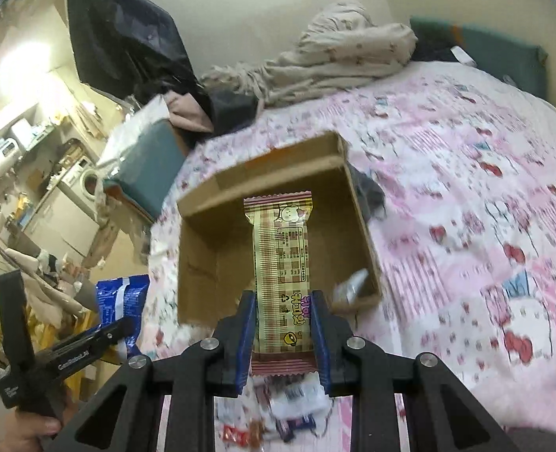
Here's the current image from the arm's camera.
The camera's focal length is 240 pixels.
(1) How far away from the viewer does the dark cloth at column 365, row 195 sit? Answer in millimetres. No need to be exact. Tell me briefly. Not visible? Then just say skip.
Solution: Looks like 411 mm.
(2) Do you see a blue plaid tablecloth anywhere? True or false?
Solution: False.
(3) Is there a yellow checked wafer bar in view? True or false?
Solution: True.
